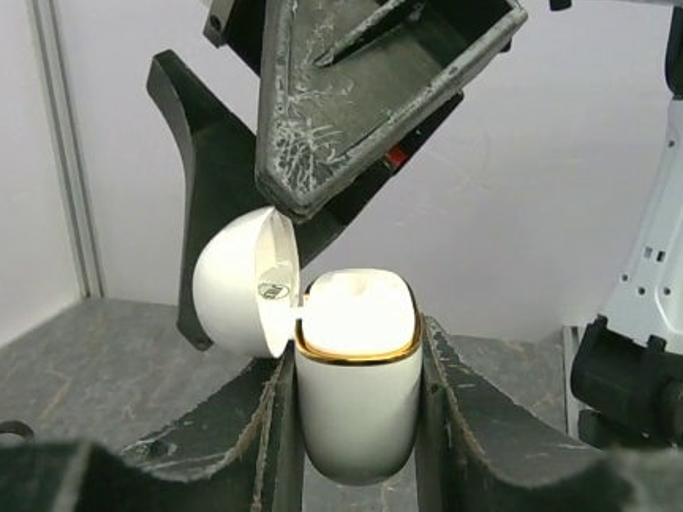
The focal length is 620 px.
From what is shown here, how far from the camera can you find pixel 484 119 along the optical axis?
753 millimetres

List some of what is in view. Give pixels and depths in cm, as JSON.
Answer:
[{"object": "lid-open white charging case", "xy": [358, 375], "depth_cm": 10.1}]

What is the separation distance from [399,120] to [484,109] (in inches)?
25.62

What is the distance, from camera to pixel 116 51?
875mm

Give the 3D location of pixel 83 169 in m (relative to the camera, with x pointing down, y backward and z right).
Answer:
(-0.130, -0.953, -0.390)

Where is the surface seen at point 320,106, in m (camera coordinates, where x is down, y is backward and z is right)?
(-0.032, -0.134, -0.004)

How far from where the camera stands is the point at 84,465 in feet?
0.12

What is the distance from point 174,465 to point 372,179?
0.17m

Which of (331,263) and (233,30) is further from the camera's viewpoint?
(331,263)

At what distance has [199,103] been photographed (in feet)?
0.79

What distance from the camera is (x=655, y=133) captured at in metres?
0.70

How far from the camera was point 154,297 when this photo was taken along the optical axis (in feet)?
3.25

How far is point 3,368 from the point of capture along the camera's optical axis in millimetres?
772

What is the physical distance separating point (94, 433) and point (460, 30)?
0.60 meters

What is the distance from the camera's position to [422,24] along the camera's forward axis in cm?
15.7

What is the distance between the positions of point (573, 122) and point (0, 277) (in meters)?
0.77

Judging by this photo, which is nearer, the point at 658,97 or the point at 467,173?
the point at 658,97

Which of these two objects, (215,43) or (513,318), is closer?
(215,43)
